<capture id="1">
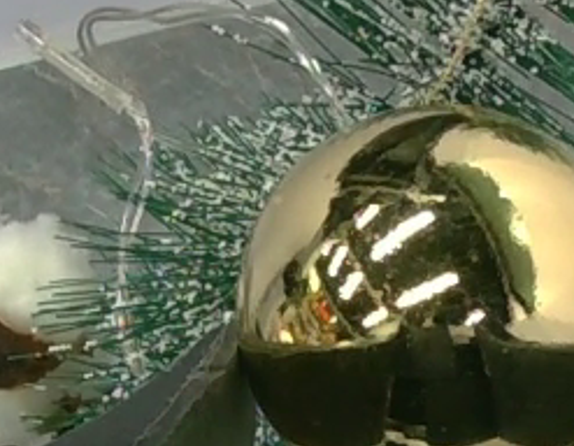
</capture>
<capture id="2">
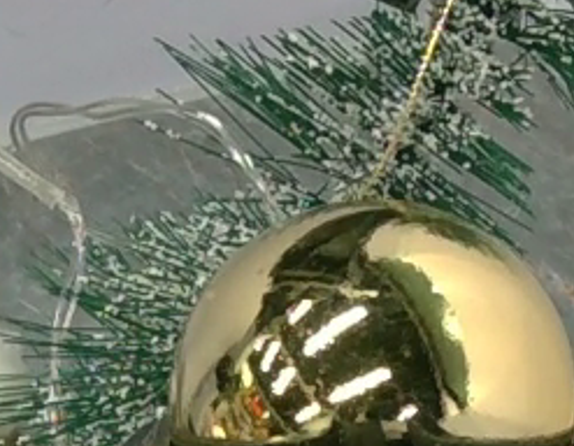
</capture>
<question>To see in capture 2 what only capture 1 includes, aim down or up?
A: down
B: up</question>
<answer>A: down</answer>
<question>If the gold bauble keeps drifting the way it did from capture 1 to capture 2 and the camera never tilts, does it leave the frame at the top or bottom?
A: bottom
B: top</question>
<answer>A: bottom</answer>
